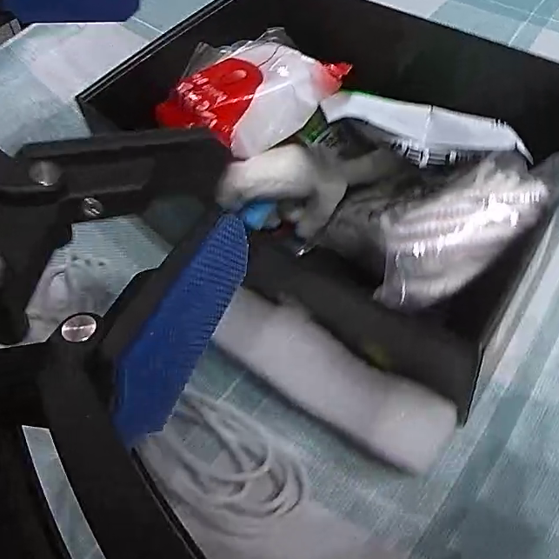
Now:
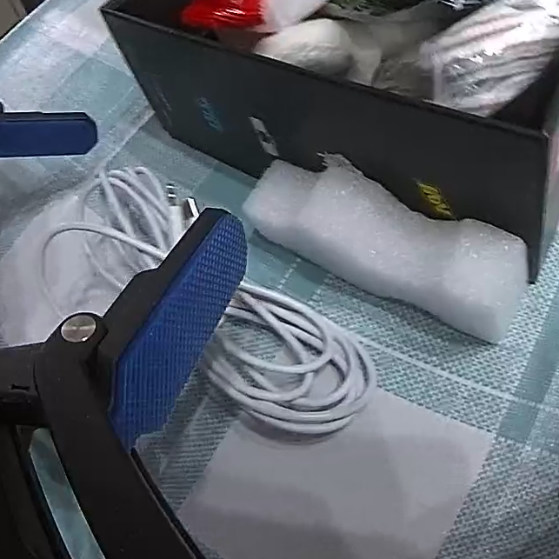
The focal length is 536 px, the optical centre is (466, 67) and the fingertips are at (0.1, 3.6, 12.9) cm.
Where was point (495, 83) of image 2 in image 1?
[443, 276]
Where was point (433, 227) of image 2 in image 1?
[373, 378]
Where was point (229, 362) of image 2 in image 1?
[174, 457]
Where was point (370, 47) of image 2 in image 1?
[335, 179]
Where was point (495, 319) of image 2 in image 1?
[422, 459]
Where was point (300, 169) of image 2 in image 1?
[256, 296]
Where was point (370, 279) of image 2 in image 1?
[312, 406]
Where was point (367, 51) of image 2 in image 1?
[331, 184]
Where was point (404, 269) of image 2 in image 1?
[342, 411]
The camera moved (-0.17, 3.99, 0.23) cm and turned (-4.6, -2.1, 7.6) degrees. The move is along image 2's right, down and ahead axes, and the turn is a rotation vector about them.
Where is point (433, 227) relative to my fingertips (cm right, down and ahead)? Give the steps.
Match in image 1: (373, 378)
Lens distortion: too large to triangulate
Depth ≈ 14.4 cm
Right of the camera ≈ -0.9 cm
Down from the camera ≈ 4.5 cm
Offset = (right, down, depth) - fingertips = (-0.9, 4.5, 14.4) - (0.1, 3.6, 12.9) = (-1.0, 0.9, 1.5) cm
Between the fingers? maybe
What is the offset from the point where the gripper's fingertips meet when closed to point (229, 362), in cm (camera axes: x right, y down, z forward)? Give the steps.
Match in image 1: (174, 457)
Lens distortion: too large to triangulate
Depth ≈ 13.9 cm
Right of the camera ≈ -7.5 cm
Down from the camera ≈ 9.4 cm
Offset = (right, down, depth) - fingertips = (-7.5, 9.4, 13.9) - (0.1, 3.6, 12.9) = (-7.6, 5.8, 1.0) cm
Between the fingers? no
